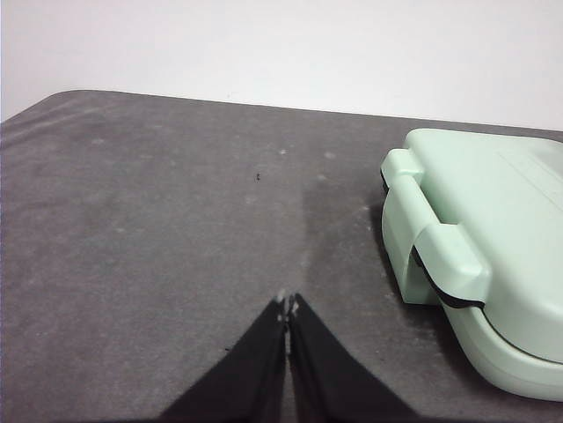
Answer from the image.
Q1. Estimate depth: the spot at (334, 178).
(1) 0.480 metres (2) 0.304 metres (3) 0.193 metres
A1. (1)

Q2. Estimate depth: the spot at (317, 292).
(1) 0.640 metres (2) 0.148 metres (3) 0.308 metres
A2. (3)

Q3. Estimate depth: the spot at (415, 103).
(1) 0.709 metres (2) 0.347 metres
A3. (1)

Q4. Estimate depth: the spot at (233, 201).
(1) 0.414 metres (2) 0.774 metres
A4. (1)

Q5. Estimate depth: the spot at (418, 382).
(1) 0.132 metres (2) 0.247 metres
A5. (2)

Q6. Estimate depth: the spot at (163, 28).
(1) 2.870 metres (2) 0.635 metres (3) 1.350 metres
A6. (2)

